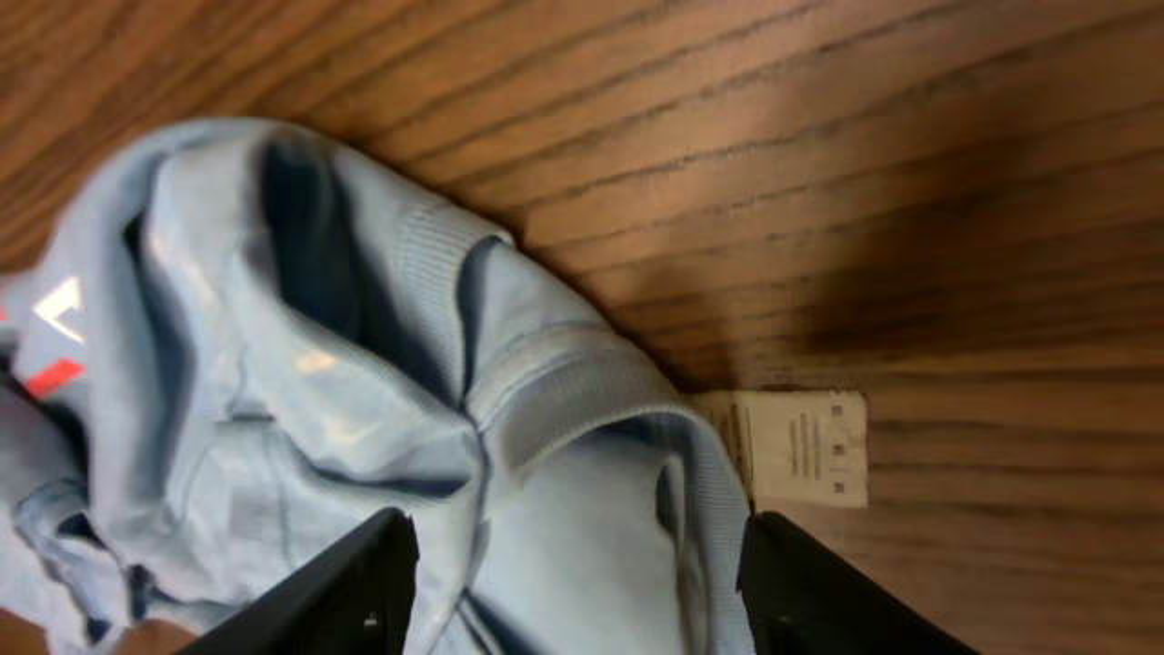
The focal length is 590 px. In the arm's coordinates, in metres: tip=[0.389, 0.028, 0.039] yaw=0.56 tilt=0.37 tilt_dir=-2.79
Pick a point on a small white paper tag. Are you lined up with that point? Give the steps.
Small white paper tag: pixel (793, 433)
Going straight down, the gripper lands at: (628, 450)
Offset right in the picture ≈ 0.032 m
Offset up in the picture ≈ 0.001 m
Picture right, in the arm's axes = (cos(yaw), sin(yaw)) = (cos(0.56), sin(0.56)) = (0.847, 0.531)
Picture up, in the arm's axes = (-sin(yaw), cos(yaw)) = (-0.531, 0.847)
Move = offset right × picture right + offset up × picture up = 0.032 × (0.847, 0.531) + 0.001 × (-0.531, 0.847) = (0.027, 0.018) m
New position = tip + move = (0.389, 0.028) + (0.027, 0.018) = (0.416, 0.046) m
Distance to move = √(0.027² + 0.018²) = 0.032 m
Lined up (within 0.02 m)? 0.032 ≥ 0.02, so no
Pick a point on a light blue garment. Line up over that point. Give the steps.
Light blue garment: pixel (321, 361)
Going straight down, the gripper lands at: (628, 450)
Offset right in the picture ≈ -0.067 m
Offset up in the picture ≈ 0.014 m
Picture right, in the arm's axes = (cos(yaw), sin(yaw)) = (cos(0.56), sin(0.56)) = (0.847, 0.531)
Picture up, in the arm's axes = (-sin(yaw), cos(yaw)) = (-0.531, 0.847)
Move = offset right × picture right + offset up × picture up = -0.067 × (0.847, 0.531) + 0.014 × (-0.531, 0.847) = (-0.064, -0.024) m
New position = tip + move = (0.389, 0.028) + (-0.064, -0.024) = (0.325, 0.004) m
Distance to move = √((-0.064)² + (-0.024)²) = 0.068 m
Lined up to begin with (within 0.02 m)? 0.068 ≥ 0.02, so no
